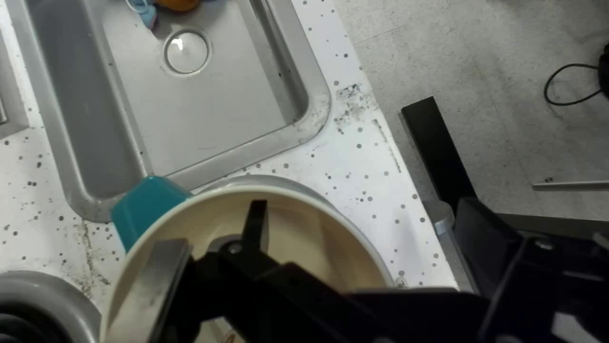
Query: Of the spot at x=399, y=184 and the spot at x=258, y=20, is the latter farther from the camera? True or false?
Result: true
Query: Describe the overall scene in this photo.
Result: A robot gripper reaches over a speckled white countertop, above a cream-coloured pot or bowl with a teal part on its side. A metal sink is set into the counter, with small blue and orange items at its far edge. To the right is a grey floor with a black cable on it.
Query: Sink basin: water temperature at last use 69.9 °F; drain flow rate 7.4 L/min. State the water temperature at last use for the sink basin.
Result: The water temperature at last use was 69.9 °F.
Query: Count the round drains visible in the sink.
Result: One
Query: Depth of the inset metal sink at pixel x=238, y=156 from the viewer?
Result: about 22.1 cm
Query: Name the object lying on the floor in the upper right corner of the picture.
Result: A black cable
